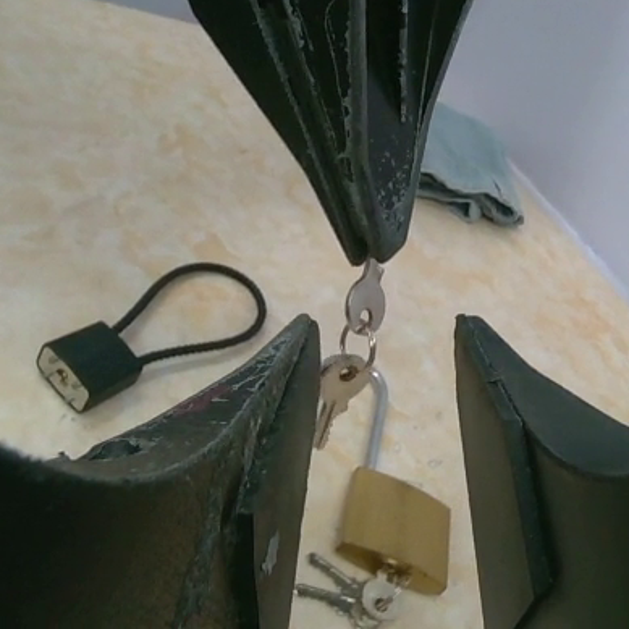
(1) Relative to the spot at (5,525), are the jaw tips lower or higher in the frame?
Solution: higher
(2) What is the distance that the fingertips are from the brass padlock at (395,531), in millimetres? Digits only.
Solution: 193
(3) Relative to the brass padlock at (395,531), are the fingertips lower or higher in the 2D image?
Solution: higher
